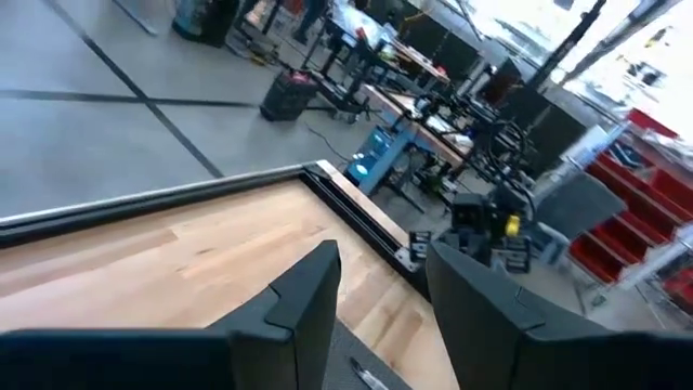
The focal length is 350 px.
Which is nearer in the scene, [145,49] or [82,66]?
[82,66]

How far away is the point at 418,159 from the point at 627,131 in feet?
10.531

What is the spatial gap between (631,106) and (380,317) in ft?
16.235

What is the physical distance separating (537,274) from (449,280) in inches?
176.67

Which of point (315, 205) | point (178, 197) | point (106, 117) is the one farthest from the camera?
point (106, 117)

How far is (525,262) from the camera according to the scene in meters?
0.513

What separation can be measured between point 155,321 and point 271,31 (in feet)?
17.087

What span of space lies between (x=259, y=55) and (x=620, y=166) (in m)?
4.675

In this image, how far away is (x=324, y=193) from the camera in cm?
82.8

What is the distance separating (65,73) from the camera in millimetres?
2064

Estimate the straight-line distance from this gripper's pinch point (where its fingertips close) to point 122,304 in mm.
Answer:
391

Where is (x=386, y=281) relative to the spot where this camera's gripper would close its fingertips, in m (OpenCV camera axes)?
(0.065, 0.150, 0.606)

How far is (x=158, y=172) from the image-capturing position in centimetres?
186.2

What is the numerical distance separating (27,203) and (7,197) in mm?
61

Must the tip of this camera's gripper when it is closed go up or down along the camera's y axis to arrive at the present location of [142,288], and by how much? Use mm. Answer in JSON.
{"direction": "down", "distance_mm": 88}

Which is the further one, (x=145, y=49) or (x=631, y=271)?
(x=631, y=271)

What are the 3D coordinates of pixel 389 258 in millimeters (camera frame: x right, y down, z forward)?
(88, 133, 774)

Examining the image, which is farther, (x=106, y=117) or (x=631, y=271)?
(x=631, y=271)

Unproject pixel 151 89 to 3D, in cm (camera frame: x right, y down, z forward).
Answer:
(-140.8, -77.3, 247.3)

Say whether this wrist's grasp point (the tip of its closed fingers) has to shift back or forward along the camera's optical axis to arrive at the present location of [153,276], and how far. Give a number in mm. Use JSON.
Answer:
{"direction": "forward", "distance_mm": 322}

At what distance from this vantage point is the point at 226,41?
4.218 metres

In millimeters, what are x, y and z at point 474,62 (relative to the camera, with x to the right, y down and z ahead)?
(1387, -1498, 3849)

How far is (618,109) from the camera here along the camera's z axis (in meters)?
4.159

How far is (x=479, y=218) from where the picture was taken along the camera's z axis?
548 mm

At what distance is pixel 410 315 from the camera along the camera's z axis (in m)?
0.671

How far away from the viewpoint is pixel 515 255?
0.520 metres

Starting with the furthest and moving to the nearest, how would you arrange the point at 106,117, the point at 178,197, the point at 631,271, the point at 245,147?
the point at 631,271 > the point at 245,147 > the point at 106,117 > the point at 178,197
